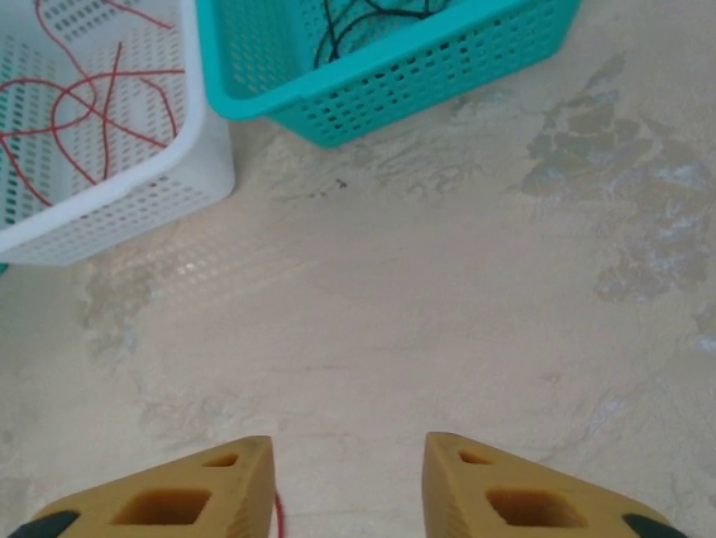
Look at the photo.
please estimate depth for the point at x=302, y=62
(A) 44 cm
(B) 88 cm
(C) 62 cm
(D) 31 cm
A
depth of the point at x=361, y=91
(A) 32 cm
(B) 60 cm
A
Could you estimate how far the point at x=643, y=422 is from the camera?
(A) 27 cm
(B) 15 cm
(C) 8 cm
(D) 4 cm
A
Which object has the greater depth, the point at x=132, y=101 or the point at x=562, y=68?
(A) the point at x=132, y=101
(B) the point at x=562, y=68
A
